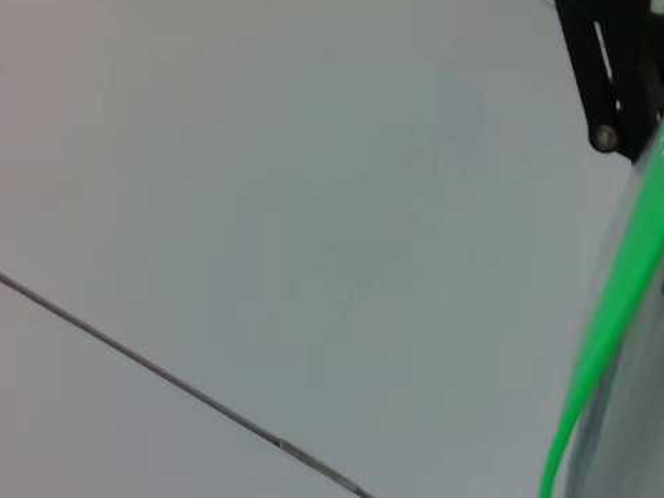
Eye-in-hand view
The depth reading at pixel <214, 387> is 0.40 m.
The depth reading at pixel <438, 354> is 0.44 m.
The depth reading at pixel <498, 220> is 0.47 m.
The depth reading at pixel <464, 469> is 0.43 m.
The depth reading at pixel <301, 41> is 0.46 m.
